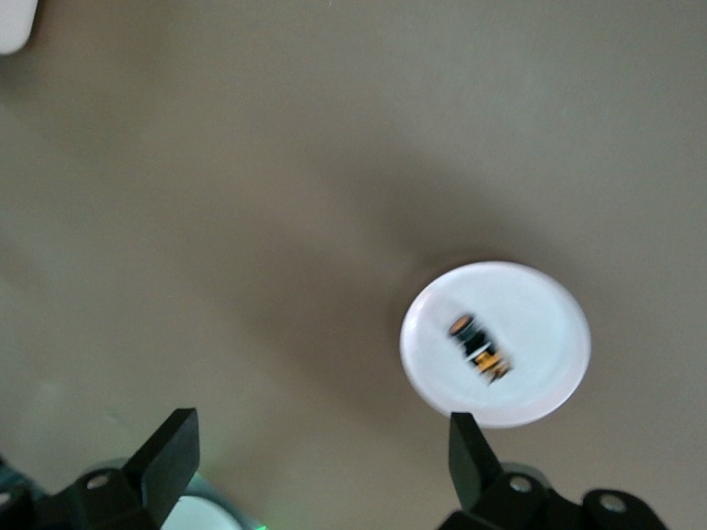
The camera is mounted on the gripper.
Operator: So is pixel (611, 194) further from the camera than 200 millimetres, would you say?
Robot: Yes
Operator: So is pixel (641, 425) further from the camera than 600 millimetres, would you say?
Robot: No
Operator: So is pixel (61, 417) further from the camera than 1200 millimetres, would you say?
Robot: No
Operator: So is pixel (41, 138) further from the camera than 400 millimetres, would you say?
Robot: Yes
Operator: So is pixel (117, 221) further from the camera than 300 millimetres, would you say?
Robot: Yes
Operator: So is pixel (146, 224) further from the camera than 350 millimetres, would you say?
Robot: Yes
